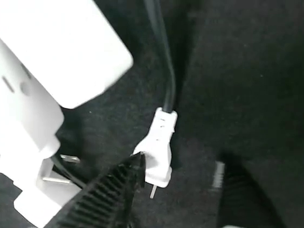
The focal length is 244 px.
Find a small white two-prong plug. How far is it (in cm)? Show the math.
Pixel: (158, 153)
Opposite edges: (134, 150), (171, 154)
Apparent size = √((171 - 134)² + (154 - 150)²) = 37 px
Physical size ≈ 1.8 cm
Distance = focal length × physical size / apparent size = 244 × 1.8 / 37 = 11.9 cm
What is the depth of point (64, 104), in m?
0.089
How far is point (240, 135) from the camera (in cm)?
11.2
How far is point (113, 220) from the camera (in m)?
0.086
